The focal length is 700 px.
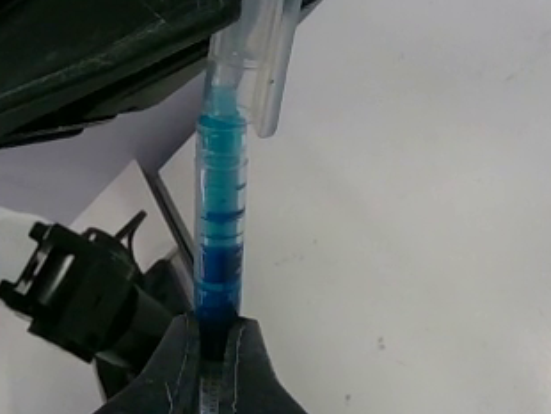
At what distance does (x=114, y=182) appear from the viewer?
79.9 centimetres

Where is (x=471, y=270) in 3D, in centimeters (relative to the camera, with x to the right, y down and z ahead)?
(12.0, 4.0, 43.3)

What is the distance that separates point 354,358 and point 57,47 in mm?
357

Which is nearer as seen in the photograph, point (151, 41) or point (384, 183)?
point (151, 41)

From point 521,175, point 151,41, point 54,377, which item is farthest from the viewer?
point 54,377

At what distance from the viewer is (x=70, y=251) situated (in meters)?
0.48

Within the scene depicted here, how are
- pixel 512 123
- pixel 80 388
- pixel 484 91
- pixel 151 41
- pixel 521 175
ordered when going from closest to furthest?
pixel 151 41 → pixel 521 175 → pixel 512 123 → pixel 484 91 → pixel 80 388

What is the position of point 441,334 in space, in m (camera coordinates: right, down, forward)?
(0.099, 0.077, 0.420)

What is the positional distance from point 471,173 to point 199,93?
0.39m

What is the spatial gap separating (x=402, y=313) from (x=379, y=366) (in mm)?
38

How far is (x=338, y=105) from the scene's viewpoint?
0.62 m

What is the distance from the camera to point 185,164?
0.74 m

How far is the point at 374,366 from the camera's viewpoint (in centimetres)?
43.8

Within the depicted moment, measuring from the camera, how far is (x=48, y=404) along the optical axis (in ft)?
2.13

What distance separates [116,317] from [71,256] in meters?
0.06

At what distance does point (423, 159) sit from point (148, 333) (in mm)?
243

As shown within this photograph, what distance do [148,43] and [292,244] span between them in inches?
17.38

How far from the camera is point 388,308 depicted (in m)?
0.46

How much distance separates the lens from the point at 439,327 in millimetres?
423

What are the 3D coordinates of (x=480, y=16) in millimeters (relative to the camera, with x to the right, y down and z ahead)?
(161, -149, 564)

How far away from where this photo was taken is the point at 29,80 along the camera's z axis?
0.14m

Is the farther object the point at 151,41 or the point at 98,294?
the point at 98,294

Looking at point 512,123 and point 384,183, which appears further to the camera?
point 384,183
